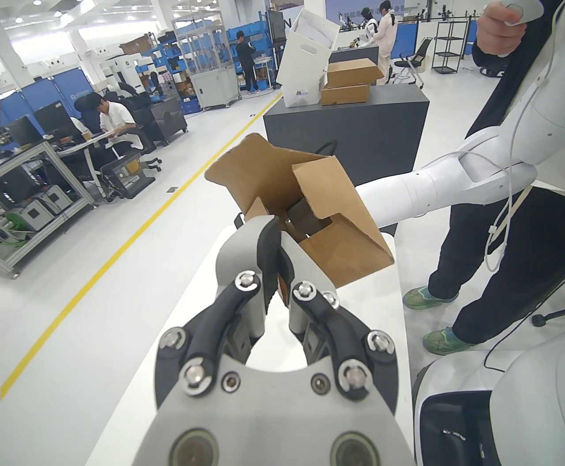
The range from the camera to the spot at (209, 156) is 321.4 centimeters.
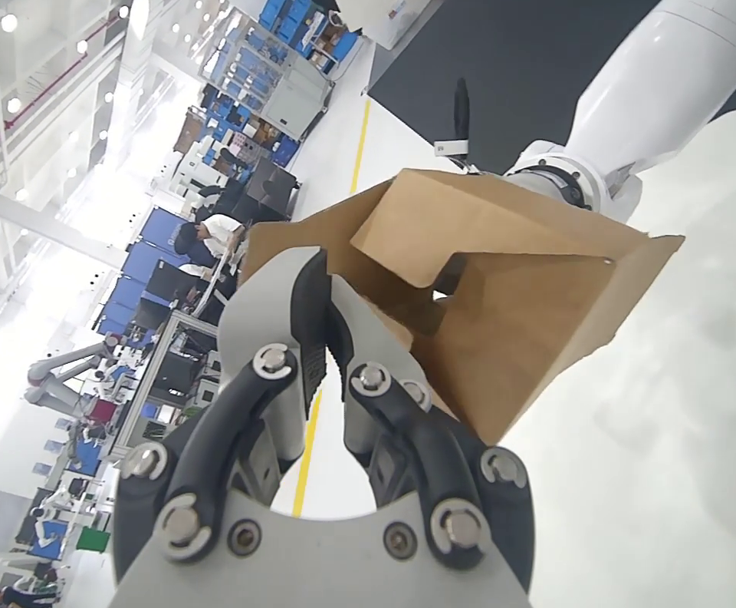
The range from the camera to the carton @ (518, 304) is 13.4 centimeters.
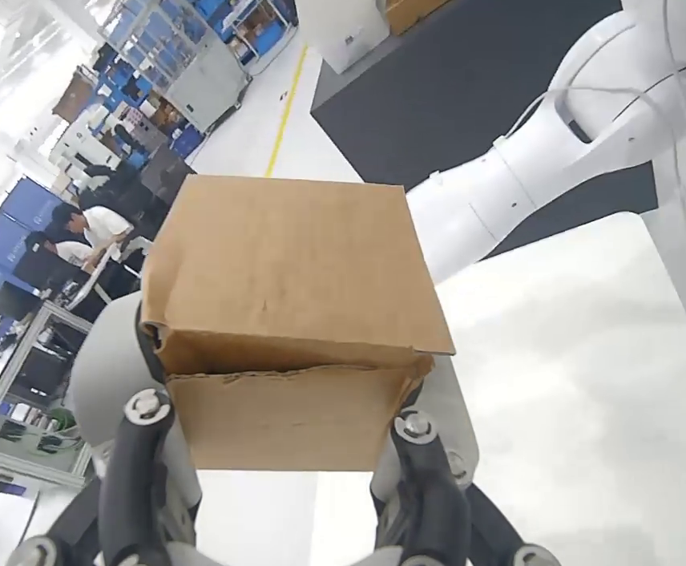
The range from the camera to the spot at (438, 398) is 10.2 centimeters.
